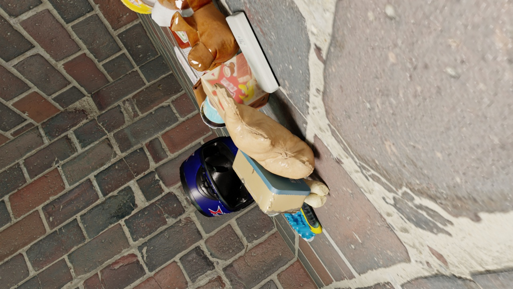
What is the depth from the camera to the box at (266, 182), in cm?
69.7
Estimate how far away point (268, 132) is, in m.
0.574
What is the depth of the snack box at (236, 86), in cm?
70.1
